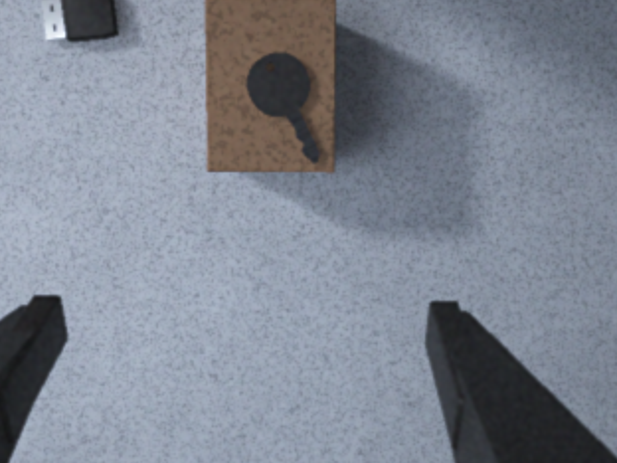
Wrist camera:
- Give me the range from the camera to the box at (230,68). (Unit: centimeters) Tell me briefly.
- About 27.7 cm from the camera.
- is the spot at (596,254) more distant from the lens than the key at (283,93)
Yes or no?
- yes
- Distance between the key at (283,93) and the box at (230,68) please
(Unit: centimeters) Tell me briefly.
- About 2.6 cm, straight-line.
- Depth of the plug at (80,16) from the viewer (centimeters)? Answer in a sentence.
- I'd say 31.9 cm.
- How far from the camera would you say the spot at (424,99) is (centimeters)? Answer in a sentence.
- It's about 34.1 cm away.
